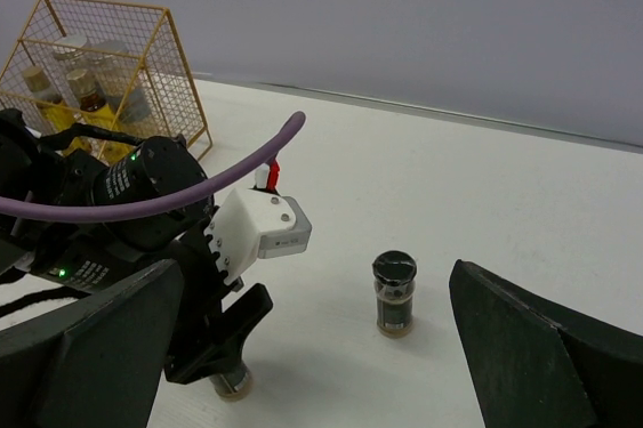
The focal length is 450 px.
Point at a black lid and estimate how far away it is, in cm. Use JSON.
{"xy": [393, 267], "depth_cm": 42.1}
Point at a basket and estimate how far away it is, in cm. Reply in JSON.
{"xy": [147, 71], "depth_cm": 61.9}
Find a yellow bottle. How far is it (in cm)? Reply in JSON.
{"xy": [99, 115], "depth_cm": 62.2}
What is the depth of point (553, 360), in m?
0.08
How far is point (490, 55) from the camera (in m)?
0.69
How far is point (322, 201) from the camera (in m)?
0.64
